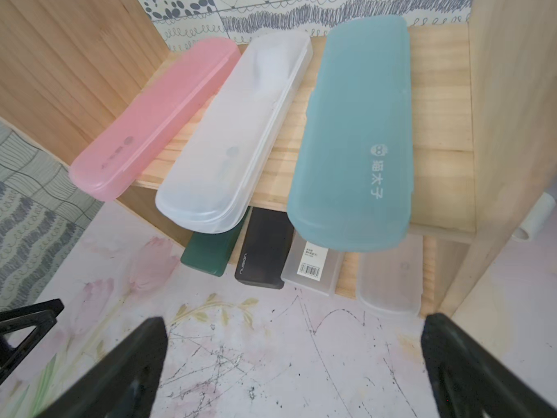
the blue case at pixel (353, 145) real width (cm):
7.4
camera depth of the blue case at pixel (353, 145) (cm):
18.4
